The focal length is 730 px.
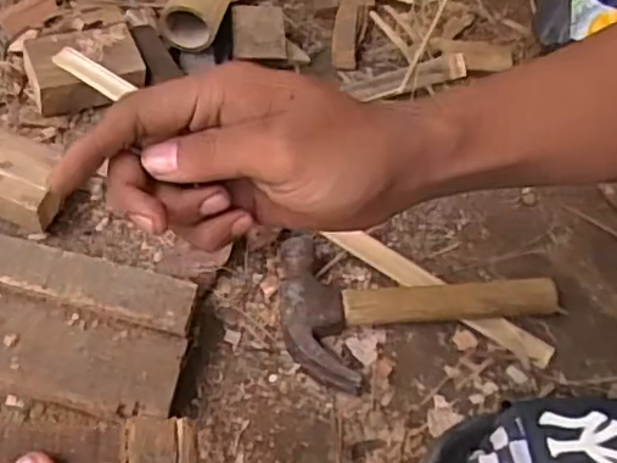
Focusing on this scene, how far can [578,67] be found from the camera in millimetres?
342

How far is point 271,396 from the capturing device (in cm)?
56.7

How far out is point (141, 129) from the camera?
0.298 m

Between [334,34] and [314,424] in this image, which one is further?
[334,34]

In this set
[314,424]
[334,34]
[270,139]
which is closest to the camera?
[270,139]

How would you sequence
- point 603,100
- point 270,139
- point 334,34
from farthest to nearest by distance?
point 334,34, point 603,100, point 270,139

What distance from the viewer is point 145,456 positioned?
250 mm

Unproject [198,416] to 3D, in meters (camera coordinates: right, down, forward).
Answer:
(-0.083, 0.137, 0.551)

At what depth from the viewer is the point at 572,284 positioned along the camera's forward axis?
2.173ft

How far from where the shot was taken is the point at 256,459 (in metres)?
0.544

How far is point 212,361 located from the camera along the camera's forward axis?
0.570m

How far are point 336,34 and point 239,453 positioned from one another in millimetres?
413

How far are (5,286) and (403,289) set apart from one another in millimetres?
309

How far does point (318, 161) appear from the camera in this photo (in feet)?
0.934

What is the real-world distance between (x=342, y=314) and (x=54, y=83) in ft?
1.007

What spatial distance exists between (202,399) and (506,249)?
0.954ft

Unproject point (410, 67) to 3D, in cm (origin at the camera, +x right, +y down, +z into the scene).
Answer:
(9.8, -16.2, 72.5)

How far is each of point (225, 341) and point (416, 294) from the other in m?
0.157

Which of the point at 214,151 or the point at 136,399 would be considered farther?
the point at 136,399

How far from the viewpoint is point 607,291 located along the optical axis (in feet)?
2.216

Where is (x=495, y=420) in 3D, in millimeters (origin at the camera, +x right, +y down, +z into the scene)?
(132, 135, 561)

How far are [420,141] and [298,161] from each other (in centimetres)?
6.0

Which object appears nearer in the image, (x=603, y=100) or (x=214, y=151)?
(x=214, y=151)
